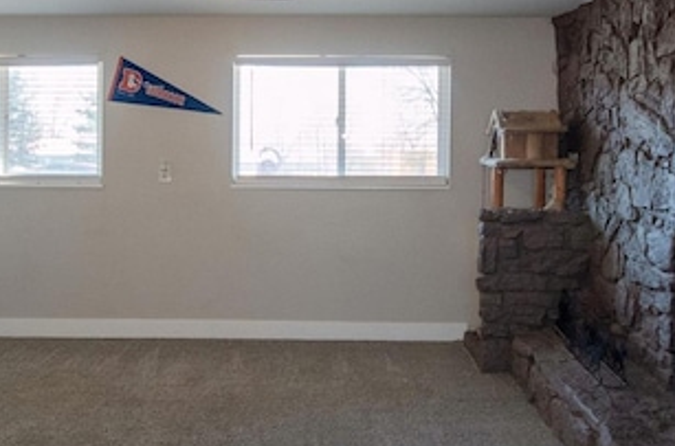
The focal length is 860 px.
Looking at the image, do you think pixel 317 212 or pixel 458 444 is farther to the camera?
pixel 317 212

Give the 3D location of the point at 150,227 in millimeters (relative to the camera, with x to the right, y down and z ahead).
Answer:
(-1308, 28, 6046)

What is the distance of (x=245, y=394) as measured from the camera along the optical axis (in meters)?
4.72

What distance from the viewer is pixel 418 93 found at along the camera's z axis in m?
6.04

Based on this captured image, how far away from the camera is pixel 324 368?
17.3 ft

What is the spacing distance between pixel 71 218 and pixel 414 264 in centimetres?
242

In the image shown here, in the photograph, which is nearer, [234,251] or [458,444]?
[458,444]

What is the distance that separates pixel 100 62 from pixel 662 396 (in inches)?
166

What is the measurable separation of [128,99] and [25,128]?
2.57ft

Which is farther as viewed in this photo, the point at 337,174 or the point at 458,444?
the point at 337,174

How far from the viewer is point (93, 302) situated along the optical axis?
6.09 metres

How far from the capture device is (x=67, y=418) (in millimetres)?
4297

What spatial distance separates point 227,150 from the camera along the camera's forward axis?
6.00 meters

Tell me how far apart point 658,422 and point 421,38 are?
3335 millimetres

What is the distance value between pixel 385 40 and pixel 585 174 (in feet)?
5.39

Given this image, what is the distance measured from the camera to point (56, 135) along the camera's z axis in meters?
6.07

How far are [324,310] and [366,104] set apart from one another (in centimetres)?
148

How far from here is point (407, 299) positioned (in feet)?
19.9

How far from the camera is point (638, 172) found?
4453 millimetres

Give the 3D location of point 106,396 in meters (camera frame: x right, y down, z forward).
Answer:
(-1.24, 0.93, 4.68)

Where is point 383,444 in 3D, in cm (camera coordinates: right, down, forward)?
(21, 100, 394)
